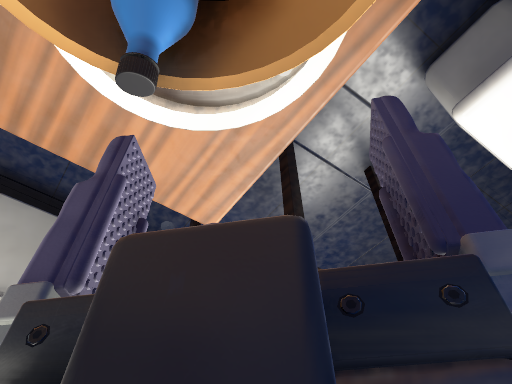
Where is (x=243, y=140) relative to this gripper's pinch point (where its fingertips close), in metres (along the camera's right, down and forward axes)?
(-0.020, -0.065, 0.453)

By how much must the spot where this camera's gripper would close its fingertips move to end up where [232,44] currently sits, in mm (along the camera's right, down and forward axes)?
(-21, -118, 191)

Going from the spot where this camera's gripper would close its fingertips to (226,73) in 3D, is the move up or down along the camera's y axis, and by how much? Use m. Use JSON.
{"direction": "up", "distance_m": 0.081}

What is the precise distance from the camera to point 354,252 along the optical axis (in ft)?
6.62

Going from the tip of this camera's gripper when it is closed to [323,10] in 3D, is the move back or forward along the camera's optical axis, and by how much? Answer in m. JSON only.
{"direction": "forward", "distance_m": 0.144}

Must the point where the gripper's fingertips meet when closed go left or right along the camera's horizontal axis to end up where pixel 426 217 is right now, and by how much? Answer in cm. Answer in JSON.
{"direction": "right", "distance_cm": 4.4}

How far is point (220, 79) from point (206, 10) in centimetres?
13.4

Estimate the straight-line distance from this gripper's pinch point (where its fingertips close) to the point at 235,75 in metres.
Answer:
0.17

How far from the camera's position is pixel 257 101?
50.4cm

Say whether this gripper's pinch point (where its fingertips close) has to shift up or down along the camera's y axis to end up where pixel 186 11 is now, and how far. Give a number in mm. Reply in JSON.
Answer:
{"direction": "up", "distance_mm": 126}

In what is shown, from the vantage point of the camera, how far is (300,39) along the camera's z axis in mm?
302

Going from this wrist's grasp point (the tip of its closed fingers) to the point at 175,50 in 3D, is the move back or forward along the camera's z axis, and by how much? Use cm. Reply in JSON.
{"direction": "forward", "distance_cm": 18.6}

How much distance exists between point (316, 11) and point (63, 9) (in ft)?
0.68

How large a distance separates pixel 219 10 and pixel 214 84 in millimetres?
134

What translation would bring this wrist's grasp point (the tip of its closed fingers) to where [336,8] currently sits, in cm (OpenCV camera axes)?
(6.2, -12.1, 12.9)

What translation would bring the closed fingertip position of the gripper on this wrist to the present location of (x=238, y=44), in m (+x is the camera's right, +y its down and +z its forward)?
(-0.016, -0.117, 0.189)

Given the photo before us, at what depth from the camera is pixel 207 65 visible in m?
0.33

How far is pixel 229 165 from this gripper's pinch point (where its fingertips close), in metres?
0.49

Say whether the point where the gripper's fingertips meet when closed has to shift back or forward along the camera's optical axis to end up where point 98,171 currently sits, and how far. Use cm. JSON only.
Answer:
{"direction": "back", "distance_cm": 2.2}

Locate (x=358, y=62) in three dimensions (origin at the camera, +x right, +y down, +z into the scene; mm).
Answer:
(145, -183, 528)
